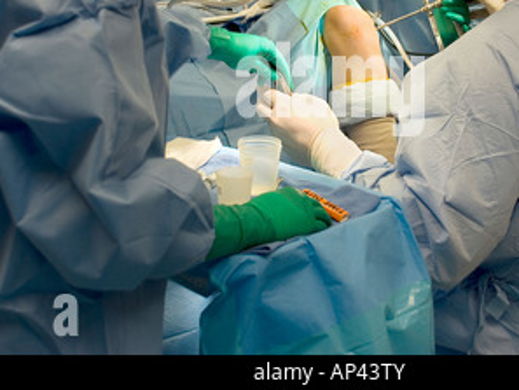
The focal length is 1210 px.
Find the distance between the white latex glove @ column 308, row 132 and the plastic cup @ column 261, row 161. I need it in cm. ~27 cm
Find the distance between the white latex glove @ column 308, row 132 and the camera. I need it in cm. ~208 cm
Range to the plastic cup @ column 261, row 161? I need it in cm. ~182 cm
